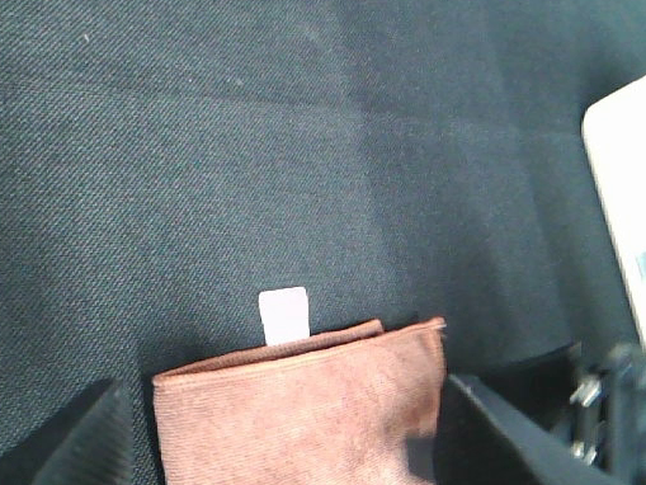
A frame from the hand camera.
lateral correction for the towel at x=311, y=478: Right
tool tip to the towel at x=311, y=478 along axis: 14.1cm
